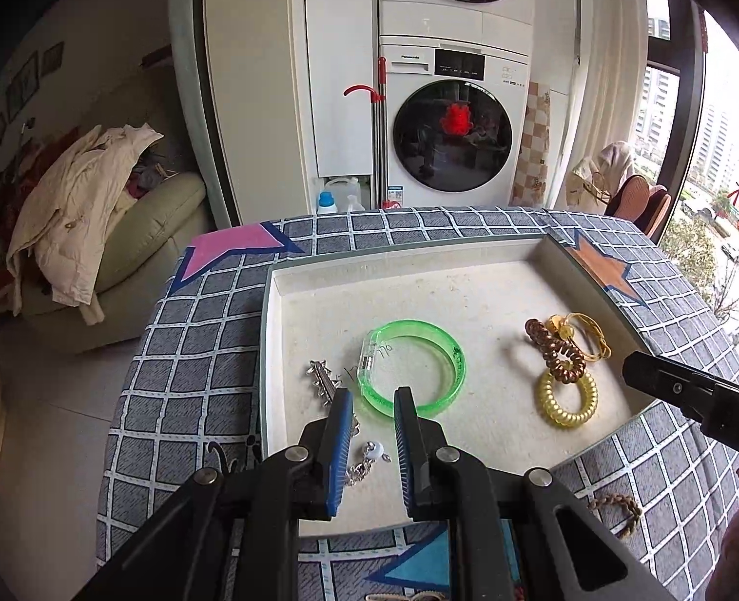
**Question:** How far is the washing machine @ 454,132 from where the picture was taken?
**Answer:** 1023 mm

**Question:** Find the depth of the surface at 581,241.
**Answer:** 343 mm

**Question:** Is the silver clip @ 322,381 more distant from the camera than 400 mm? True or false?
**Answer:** false

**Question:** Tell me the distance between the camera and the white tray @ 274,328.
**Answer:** 226 mm

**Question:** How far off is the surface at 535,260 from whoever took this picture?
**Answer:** 301 mm

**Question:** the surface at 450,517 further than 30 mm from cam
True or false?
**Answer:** true

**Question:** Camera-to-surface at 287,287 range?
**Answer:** 264 mm

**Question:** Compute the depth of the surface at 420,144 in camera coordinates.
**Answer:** 1064 mm

